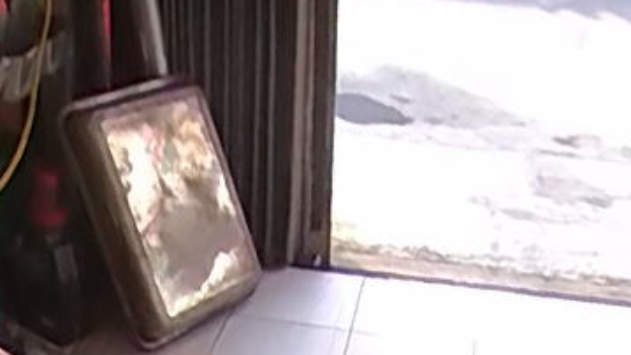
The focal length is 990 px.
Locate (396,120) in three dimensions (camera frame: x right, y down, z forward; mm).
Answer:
(223, -157, 2754)

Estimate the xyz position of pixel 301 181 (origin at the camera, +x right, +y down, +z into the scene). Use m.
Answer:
(-0.023, 0.007, 1.655)

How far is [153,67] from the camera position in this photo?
1.499 meters

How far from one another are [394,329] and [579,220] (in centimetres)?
67.3

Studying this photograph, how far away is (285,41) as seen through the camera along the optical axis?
151.8cm

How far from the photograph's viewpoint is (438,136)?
8.797 ft

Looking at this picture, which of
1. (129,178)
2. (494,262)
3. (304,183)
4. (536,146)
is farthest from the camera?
(536,146)

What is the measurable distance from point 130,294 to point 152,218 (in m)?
0.112

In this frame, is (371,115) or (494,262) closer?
(494,262)

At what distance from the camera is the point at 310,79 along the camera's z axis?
1.554 meters

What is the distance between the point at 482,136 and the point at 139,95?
1369 mm

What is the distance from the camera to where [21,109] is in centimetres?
141.1

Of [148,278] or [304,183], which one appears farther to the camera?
[304,183]

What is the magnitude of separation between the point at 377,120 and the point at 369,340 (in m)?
1.334

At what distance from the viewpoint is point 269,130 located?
1585 millimetres

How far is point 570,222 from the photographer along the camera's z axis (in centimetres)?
207.1

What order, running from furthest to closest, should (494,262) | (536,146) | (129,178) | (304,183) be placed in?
1. (536,146)
2. (494,262)
3. (304,183)
4. (129,178)

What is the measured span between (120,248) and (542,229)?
1.010 meters

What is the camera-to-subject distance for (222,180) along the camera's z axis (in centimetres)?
152.0

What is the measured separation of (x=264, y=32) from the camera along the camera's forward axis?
1530 millimetres

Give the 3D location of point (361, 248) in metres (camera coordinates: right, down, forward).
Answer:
(0.088, 0.136, 1.900)

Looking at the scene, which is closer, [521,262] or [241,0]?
[241,0]

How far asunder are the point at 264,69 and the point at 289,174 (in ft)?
0.629
